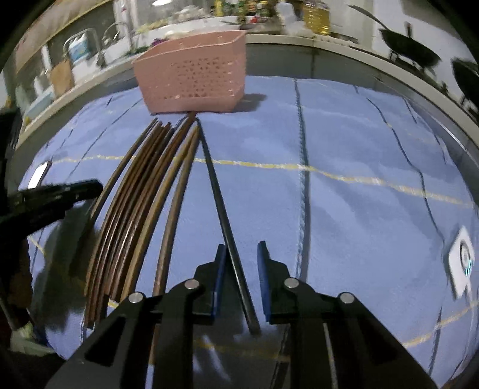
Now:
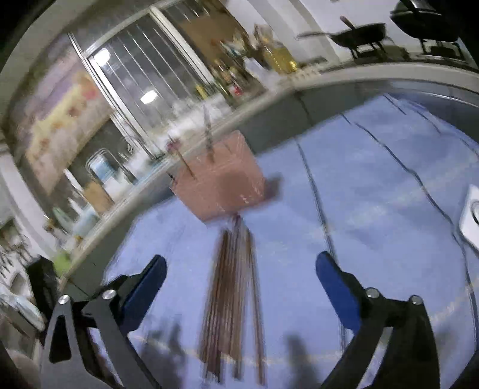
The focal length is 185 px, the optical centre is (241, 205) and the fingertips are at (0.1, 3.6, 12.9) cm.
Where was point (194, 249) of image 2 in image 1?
[124, 138]
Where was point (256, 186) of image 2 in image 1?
[233, 88]
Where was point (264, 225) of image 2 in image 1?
[223, 134]
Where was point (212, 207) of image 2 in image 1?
[168, 98]
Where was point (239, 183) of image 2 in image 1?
[213, 73]
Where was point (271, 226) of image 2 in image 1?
[233, 137]
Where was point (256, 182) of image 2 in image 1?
[234, 84]
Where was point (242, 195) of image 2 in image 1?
[210, 91]
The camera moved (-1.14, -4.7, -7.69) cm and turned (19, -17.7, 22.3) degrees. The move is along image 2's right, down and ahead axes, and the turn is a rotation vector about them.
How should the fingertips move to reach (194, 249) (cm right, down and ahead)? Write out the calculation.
In image 1: (124, 138)
Lens distortion: too large to triangulate
Depth by eye ~ 35.1 cm
Right of the camera ~ -9.2 cm
Down from the camera ~ 8.8 cm
From the fingertips = (right, down, depth) - fingertips = (-9.2, 8.8, 35.1) - (0.1, 3.6, 12.9) = (-9.3, 5.2, 22.2) cm
If I closed now, would that point be between the fingertips? no
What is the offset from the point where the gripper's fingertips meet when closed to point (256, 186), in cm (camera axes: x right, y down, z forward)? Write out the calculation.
In image 1: (233, 88)
Lens distortion: too large to triangulate
Depth by eye ~ 32.3 cm
Right of the camera = (x - centre x) * depth / focal length = (256 - 241) * 32.3 / 185 = 2.6 cm
Down from the camera = (y - centre y) * depth / focal length = (186 - 205) * 32.3 / 185 = -3.3 cm
From the fingertips = (right, down, depth) - fingertips = (2.6, -3.3, 32.3) - (0.1, 3.6, 12.9) = (2.5, -6.9, 19.4) cm
If I closed now, would that point be between the fingertips? no
